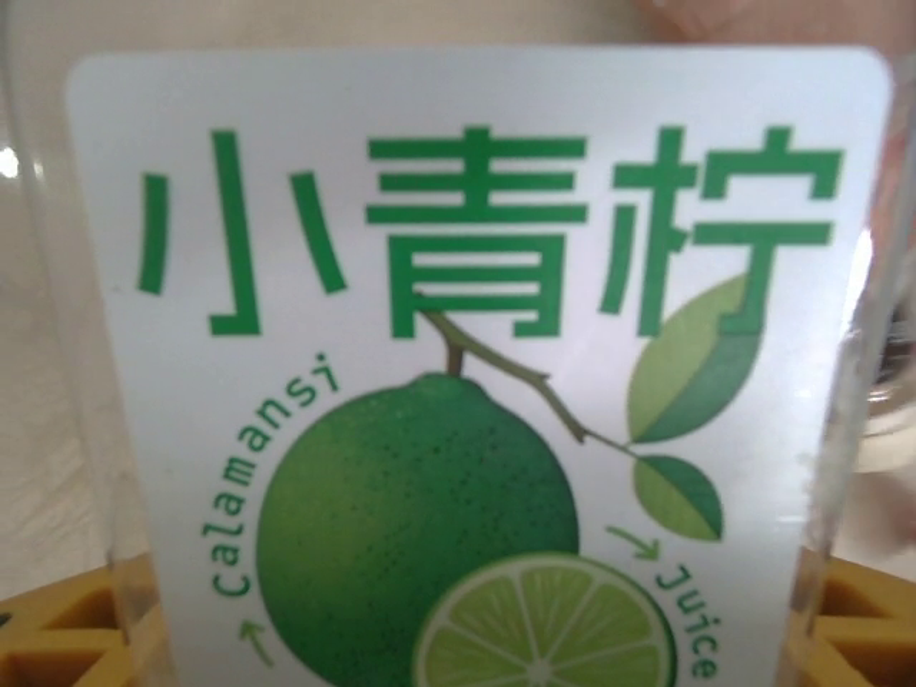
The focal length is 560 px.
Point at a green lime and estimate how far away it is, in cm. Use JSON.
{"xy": [548, 619], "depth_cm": 5.0}
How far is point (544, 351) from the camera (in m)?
0.044
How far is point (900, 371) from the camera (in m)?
0.144
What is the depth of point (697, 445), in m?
0.046
